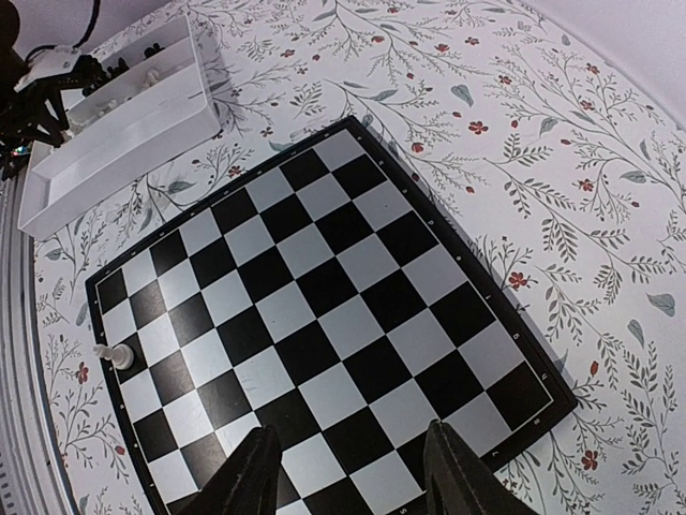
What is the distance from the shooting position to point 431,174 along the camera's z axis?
0.281m

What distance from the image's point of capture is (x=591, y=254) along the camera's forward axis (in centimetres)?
23.4

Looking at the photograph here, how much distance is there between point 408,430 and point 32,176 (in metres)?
0.503

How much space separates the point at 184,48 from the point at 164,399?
1.374 feet

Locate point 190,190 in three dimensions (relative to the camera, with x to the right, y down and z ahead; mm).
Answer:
(-142, -60, 313)

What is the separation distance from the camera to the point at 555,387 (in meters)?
0.189

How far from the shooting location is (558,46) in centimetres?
33.3

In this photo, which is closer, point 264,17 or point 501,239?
point 501,239

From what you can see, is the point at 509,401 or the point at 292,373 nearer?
the point at 509,401

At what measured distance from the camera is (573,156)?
10.64 inches

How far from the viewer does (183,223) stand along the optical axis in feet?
0.911

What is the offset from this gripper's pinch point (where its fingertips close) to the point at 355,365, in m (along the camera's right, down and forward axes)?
(0.005, 0.014, 0.121)

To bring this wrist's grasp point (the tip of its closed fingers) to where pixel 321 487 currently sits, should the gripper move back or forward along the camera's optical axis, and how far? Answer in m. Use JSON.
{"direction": "forward", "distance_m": 0.093}

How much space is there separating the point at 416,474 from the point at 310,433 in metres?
0.068

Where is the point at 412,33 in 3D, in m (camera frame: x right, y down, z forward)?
(0.078, -0.255, 0.365)

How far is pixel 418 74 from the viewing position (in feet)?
1.092

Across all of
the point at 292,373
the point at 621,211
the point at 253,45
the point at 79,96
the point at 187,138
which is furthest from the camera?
the point at 79,96

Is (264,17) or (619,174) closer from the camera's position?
(619,174)

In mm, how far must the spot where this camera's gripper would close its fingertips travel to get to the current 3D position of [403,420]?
117

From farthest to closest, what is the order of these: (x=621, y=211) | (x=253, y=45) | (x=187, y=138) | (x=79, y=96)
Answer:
(x=79, y=96) → (x=253, y=45) → (x=187, y=138) → (x=621, y=211)

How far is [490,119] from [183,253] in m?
0.285

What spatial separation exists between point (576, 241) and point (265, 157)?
0.883 feet

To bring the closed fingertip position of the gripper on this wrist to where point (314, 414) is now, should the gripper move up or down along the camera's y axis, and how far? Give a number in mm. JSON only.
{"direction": "down", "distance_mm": 43}

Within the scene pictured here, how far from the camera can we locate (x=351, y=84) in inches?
13.33

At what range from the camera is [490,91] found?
31.2 cm

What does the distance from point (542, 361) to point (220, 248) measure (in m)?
0.236

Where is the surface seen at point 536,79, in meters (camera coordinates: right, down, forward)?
(0.198, -0.181, 0.313)
